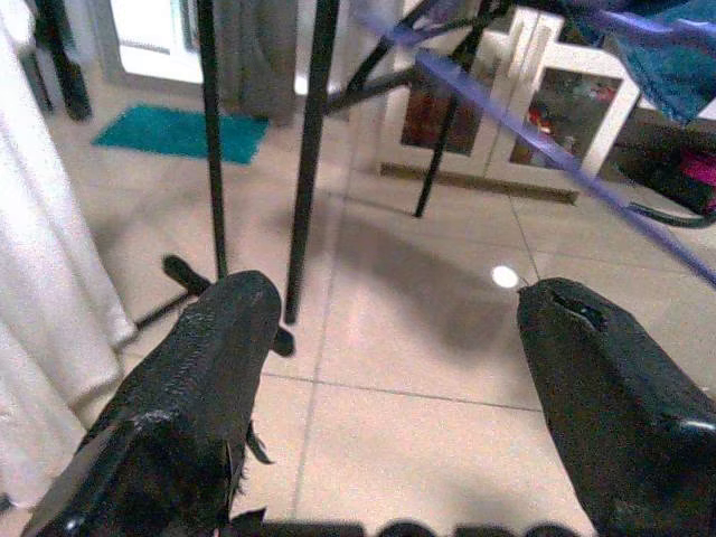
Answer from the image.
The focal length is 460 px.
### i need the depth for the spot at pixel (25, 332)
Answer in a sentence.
The spot at pixel (25, 332) has a depth from the camera of 58.0 cm.

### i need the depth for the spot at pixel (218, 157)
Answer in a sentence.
The spot at pixel (218, 157) has a depth from the camera of 75.0 cm.

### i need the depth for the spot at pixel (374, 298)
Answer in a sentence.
The spot at pixel (374, 298) has a depth from the camera of 109.9 cm.

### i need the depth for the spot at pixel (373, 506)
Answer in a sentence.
The spot at pixel (373, 506) has a depth from the camera of 73.4 cm.

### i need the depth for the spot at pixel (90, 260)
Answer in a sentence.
The spot at pixel (90, 260) has a depth from the camera of 70.5 cm.

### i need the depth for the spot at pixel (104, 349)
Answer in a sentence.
The spot at pixel (104, 349) has a depth from the camera of 73.3 cm.

